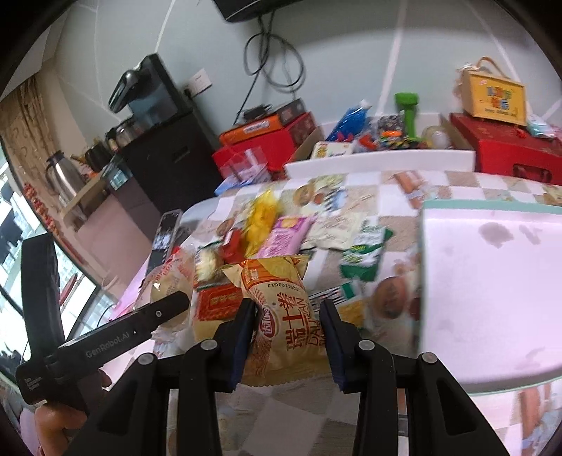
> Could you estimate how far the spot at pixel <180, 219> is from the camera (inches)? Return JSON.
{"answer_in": 17.3}
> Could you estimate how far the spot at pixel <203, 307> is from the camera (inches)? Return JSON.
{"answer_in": 11.1}
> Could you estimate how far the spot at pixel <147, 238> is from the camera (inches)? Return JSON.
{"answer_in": 31.2}
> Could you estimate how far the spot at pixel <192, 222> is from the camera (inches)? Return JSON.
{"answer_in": 20.4}
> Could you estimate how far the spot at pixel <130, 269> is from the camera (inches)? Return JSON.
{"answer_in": 32.1}
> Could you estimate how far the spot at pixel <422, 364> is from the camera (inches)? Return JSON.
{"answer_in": 2.4}
